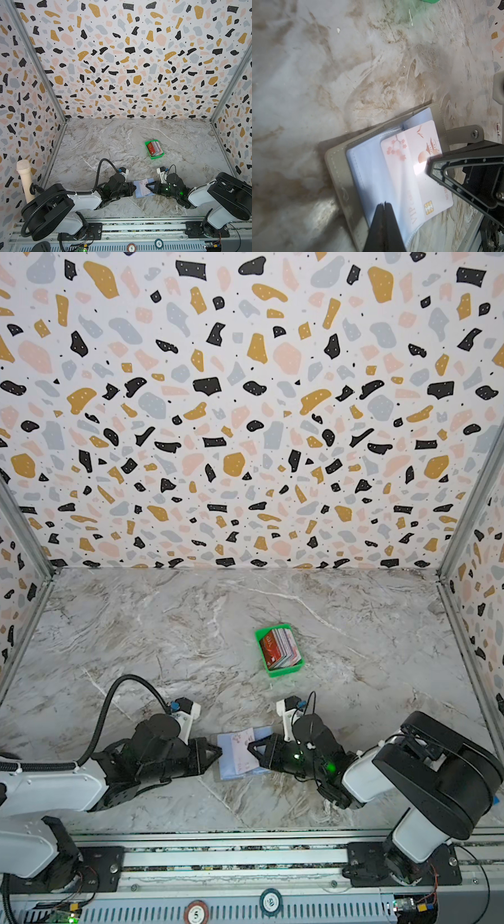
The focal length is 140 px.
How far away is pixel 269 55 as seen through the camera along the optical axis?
0.08 metres

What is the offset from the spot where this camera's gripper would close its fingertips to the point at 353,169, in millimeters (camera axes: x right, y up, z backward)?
(-20, 26, -8)

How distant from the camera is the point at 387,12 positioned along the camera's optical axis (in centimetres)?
15.0

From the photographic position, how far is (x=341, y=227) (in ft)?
0.32

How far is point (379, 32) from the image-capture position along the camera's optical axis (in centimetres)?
13.9

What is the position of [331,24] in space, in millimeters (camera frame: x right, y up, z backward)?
(-34, 69, -108)

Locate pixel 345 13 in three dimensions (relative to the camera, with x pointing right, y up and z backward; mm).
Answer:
(-25, 83, -117)

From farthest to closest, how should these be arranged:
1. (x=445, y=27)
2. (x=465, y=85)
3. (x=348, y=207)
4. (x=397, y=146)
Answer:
(x=465, y=85)
(x=445, y=27)
(x=397, y=146)
(x=348, y=207)

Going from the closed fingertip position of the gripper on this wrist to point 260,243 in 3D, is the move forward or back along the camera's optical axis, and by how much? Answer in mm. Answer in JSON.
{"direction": "back", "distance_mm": 21}

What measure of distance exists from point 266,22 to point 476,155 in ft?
0.57

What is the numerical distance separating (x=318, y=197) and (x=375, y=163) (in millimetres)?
43

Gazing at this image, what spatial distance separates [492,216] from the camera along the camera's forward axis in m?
0.12

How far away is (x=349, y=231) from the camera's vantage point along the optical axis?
100 mm

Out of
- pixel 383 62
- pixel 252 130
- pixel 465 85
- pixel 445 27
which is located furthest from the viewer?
pixel 465 85

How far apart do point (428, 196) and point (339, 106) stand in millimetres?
110

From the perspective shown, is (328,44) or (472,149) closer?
(328,44)

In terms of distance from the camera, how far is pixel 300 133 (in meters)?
0.09

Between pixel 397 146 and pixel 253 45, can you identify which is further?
pixel 397 146

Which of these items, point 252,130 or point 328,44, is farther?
point 328,44

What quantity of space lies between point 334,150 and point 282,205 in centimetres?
3.8

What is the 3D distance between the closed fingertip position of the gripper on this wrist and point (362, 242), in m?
0.03

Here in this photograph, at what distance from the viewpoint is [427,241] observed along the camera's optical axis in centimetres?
15.6

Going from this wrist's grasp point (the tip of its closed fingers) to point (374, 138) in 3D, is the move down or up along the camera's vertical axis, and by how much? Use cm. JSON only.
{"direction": "up", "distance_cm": 4.5}

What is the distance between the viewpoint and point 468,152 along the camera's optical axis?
0.13 metres

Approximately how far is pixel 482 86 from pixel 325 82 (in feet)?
1.35

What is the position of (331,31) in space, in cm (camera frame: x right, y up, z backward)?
(-3.4, 6.4, -10.8)
